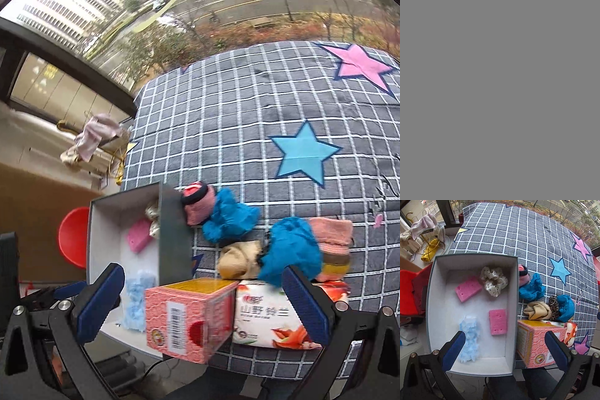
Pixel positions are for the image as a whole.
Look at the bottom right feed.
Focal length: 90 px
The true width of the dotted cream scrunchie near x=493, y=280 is 6.0 centimeters.
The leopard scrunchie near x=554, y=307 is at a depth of 27.6 centimeters.
